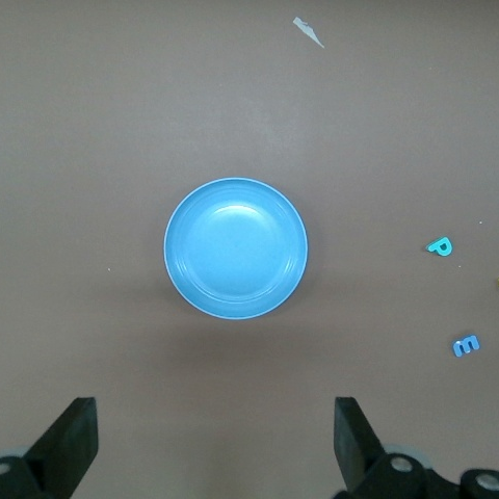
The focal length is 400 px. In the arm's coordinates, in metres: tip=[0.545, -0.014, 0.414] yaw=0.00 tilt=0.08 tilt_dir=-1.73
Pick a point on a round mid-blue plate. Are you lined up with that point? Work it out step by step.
Round mid-blue plate: pixel (235, 250)
Where the gripper would land: (238, 247)
Error right in the picture ≈ -0.005 m
Error up in the picture ≈ -0.003 m
Picture right, in the arm's axes = (cos(yaw), sin(yaw)) = (cos(0.00), sin(0.00)) = (1.000, 0.000)
Picture up, in the arm's axes = (-sin(yaw), cos(yaw)) = (0.000, 1.000)
Move = error right * picture right + error up * picture up = -0.005 * (1.000, 0.000) + (-0.003) * (0.000, 1.000) = (-0.005, -0.003) m
New position = tip + move = (0.545, -0.014) + (-0.005, -0.003) = (0.540, -0.017) m
Distance to move = sqrt((-0.005)^2 + (-0.003)^2) = 0.006 m
Lined up (within 0.02 m)? 0.006 < 0.02, so yes
